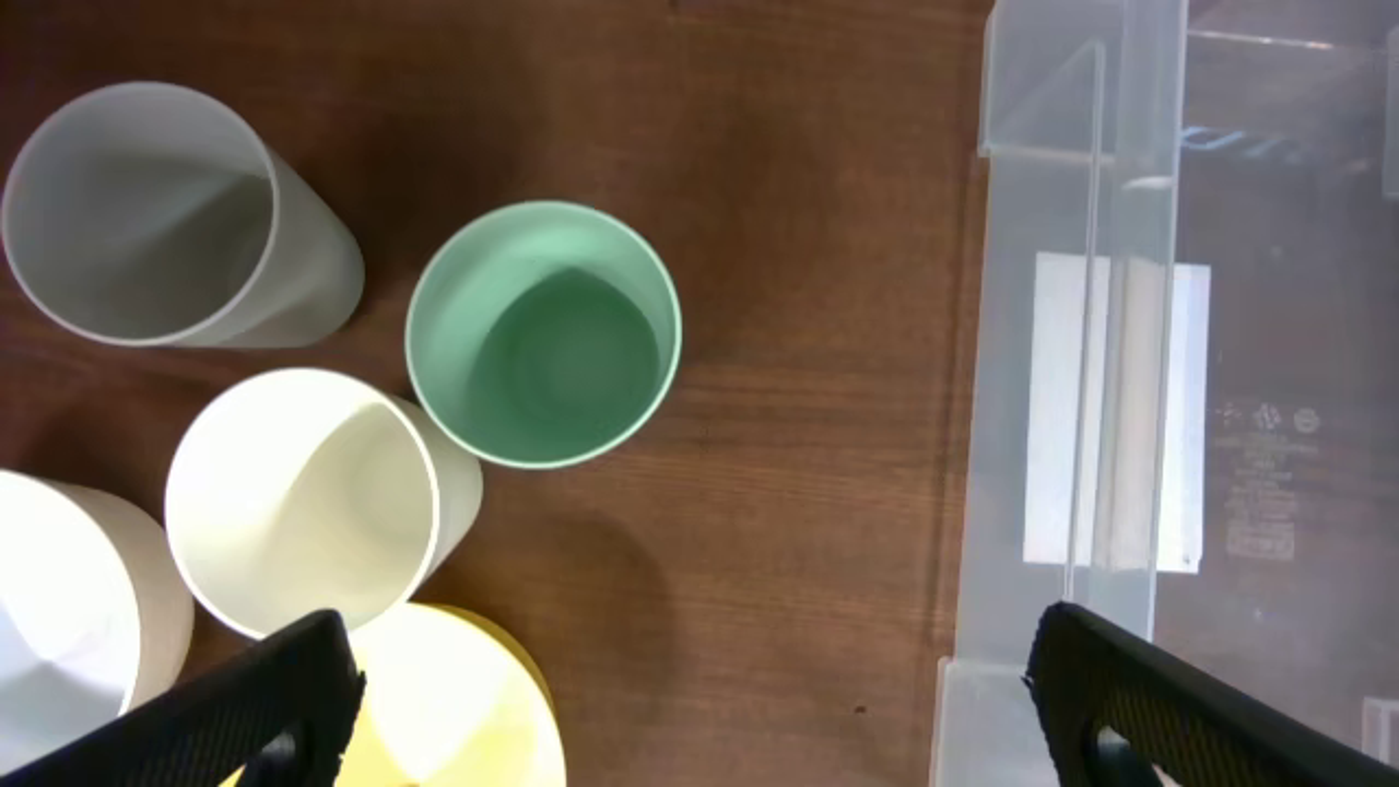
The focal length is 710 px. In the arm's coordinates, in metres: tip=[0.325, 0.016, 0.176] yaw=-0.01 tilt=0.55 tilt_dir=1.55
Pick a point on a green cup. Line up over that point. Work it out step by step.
Green cup: pixel (547, 304)
Going straight down, the gripper lands at: (692, 523)
Error right in the image ≈ -0.058 m
Error up in the image ≈ 0.085 m
Image right, in the arm's axes = (cos(yaw), sin(yaw)) = (cos(-0.01), sin(-0.01)) = (1.000, -0.010)
Image up, in the arm's axes = (-sin(yaw), cos(yaw)) = (0.010, 1.000)
Move = error right × image right + error up × image up = -0.058 × (1.000, -0.010) + 0.085 × (0.010, 1.000) = (-0.057, 0.086) m
New position = tip + move = (0.325, 0.016) + (-0.057, 0.086) = (0.268, 0.102) m
Length of the move = √((-0.057)² + 0.086²) = 0.103 m
Lined up to begin with (within 0.02 m)? 0.103 ≥ 0.02, so no
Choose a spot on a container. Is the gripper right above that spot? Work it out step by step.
Container: pixel (1183, 488)
Going straight down, the gripper lands at: (692, 523)
Error right in the image ≈ 0.199 m
Error up in the image ≈ 0.016 m
Image right, in the arm's axes = (cos(yaw), sin(yaw)) = (cos(-0.01), sin(-0.01)) = (1.000, -0.010)
Image up, in the arm's axes = (-sin(yaw), cos(yaw)) = (0.010, 1.000)
Move = error right × image right + error up × image up = 0.199 × (1.000, -0.010) + 0.016 × (0.010, 1.000) = (0.199, 0.014) m
New position = tip + move = (0.325, 0.016) + (0.199, 0.014) = (0.524, 0.030) m
Length of the move = √(0.199² + 0.014²) = 0.199 m
Lined up (within 0.02 m)? 0.199 ≥ 0.02, so no
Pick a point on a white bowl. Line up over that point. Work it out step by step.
White bowl: pixel (95, 597)
Going straight down, the gripper lands at: (692, 523)
Error right in the image ≈ -0.232 m
Error up in the image ≈ -0.031 m
Image right, in the arm's axes = (cos(yaw), sin(yaw)) = (cos(-0.01), sin(-0.01)) = (1.000, -0.010)
Image up, in the arm's axes = (-sin(yaw), cos(yaw)) = (0.010, 1.000)
Move = error right × image right + error up × image up = -0.232 × (1.000, -0.010) + (-0.031) × (0.010, 1.000) = (-0.232, -0.029) m
New position = tip + move = (0.325, 0.016) + (-0.232, -0.029) = (0.093, -0.013) m
Length of the move = √((-0.232)² + (-0.029)²) = 0.234 m
Lined up to begin with (within 0.02 m)? 0.234 ≥ 0.02, so no
